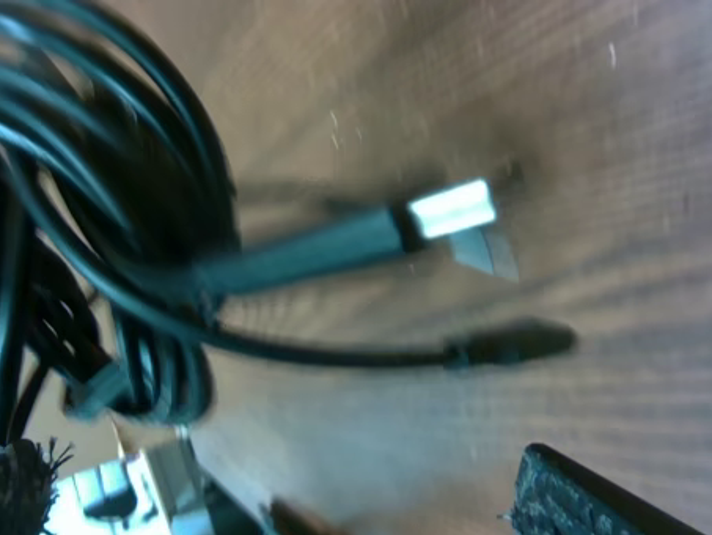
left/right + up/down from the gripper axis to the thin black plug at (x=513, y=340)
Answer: Right 0.081 m, down 0.026 m.
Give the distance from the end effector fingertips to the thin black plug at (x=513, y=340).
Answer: Roughly 0.123 m.
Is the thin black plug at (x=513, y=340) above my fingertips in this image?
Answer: Yes.
